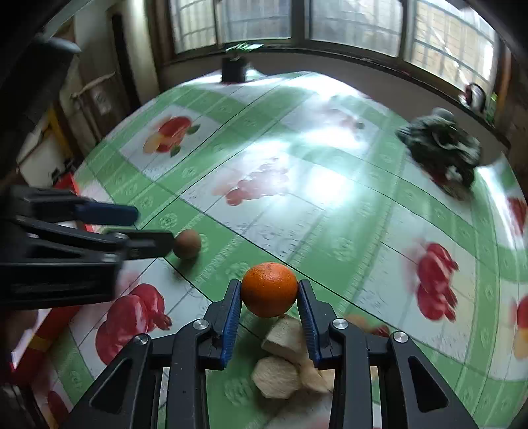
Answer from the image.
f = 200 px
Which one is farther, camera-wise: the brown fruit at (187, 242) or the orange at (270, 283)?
I'd go with the brown fruit.
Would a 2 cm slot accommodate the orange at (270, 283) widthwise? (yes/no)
no
